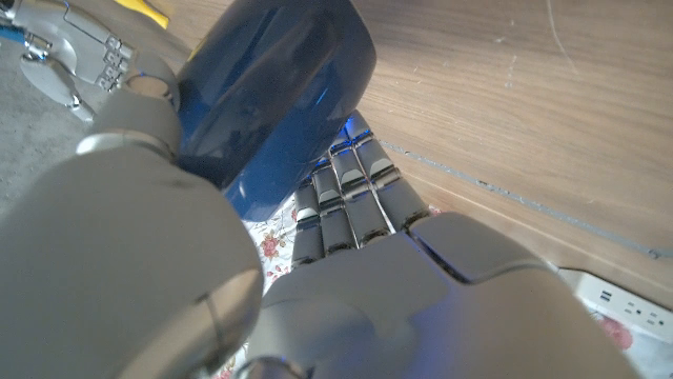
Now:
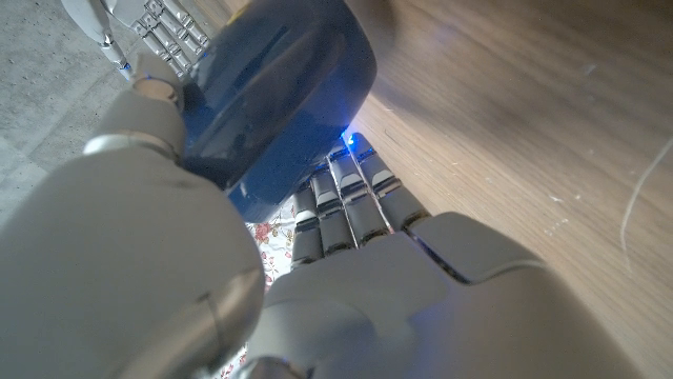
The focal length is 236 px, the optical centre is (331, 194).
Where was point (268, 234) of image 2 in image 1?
[276, 247]
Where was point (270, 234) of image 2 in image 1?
[278, 246]
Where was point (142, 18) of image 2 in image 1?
[104, 72]
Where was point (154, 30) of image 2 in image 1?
[117, 80]
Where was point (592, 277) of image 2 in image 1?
[556, 107]
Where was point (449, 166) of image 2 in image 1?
[412, 77]
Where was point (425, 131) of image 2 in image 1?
[381, 51]
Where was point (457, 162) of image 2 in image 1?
[417, 65]
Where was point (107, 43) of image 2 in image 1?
[76, 104]
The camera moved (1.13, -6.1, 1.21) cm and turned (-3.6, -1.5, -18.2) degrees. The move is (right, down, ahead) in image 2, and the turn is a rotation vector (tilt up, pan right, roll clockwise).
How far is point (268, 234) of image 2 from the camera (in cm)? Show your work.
Match in image 1: (276, 247)
Lens distortion: small
Corrected for the turn = (276, 247) rotated by (3.6, 1.5, 18.2) degrees = (272, 213)
Disparity in y = 213 − 234 = -21 px
Pixels from centre = 213 − 194 = 19 px
Depth = (focal length × move down − pixels from centre × move ahead) ÷ disparity = (236 × (-6.1) − 19 × 1.21) ÷ (-21) = (-1439.6 − 22.99) ÷ (-21) = -1462.59 ÷ (-21) = 69.6 cm
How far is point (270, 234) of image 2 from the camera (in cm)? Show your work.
Match in image 1: (278, 246)
Lens distortion: small
Corrected for the turn = (278, 246) rotated by (3.6, 1.5, 18.2) degrees = (274, 213)
Disparity in y = 213 − 234 = -21 px
Pixels from centre = 213 − 194 = 19 px
Depth = (focal length × move down − pixels from centre × move ahead) ÷ disparity = (236 × (-6.1) − 19 × 1.21) ÷ (-21) = (-1439.6 − 22.99) ÷ (-21) = -1462.59 ÷ (-21) = 69.6 cm
